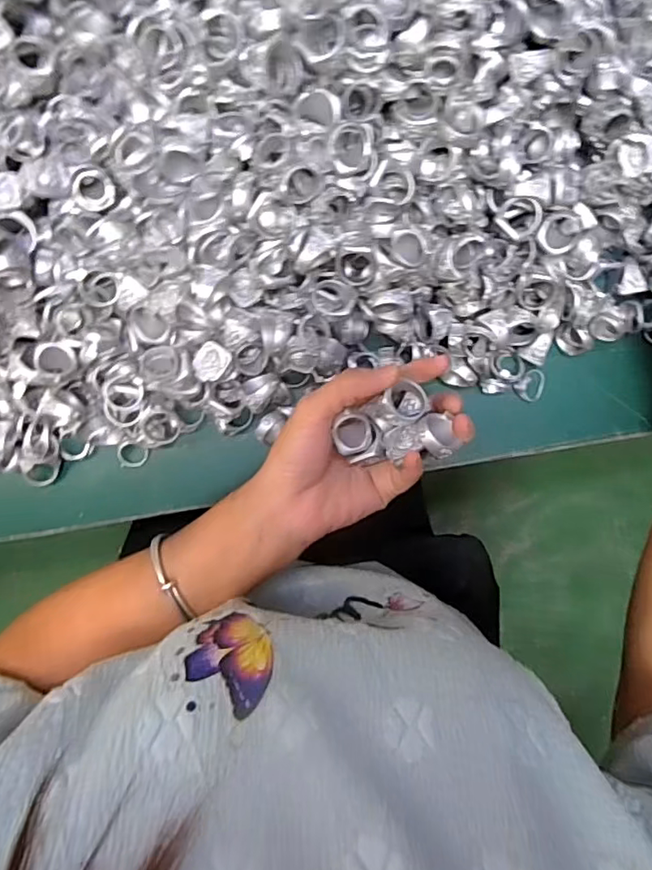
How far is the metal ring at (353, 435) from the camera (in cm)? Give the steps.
Edges: (349, 412), (349, 458)
Real size ≈ 2.7 cm
Size in pixels = 458 − 412 = 46 px
Focal length ≈ 550 px
Distance = focal length × real size / size in pixels = 550 × 2.7 / 46 = 32.3 cm
